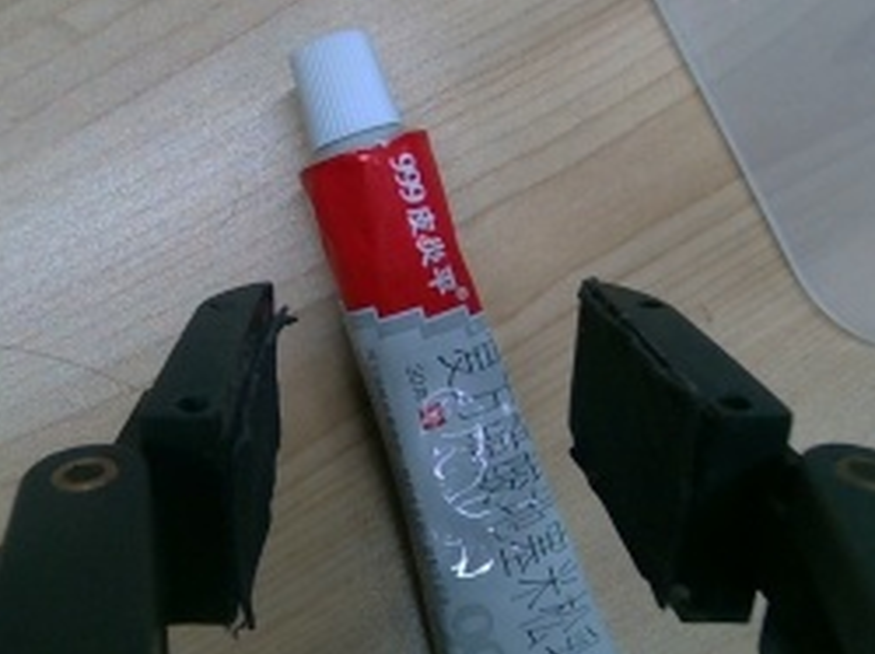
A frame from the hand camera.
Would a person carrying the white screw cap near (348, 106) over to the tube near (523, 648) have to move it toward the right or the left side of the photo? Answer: right
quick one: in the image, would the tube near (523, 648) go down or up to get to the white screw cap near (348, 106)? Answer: up
